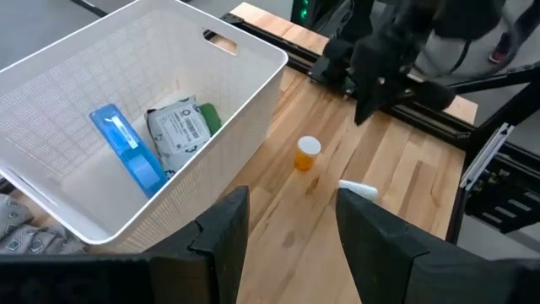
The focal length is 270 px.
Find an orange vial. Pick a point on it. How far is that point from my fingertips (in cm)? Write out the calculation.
Where the fingertips would meet: pixel (297, 202), depth ≈ 11.0 cm
Orange vial: pixel (308, 150), depth ≈ 51.9 cm
Ahead = object depth − fingertip depth = 51.9 − 11.0 = 40.9 cm
Right of the fingertips ≈ 5.8 cm
Down from the fingertips ≈ -2.6 cm
Distance = √(ahead² + right² + down²) = √(40.9² + 5.8² + (-2.6)²) = 41.4 cm
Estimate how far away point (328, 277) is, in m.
0.466
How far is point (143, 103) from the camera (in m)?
0.598
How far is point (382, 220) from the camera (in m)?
0.076
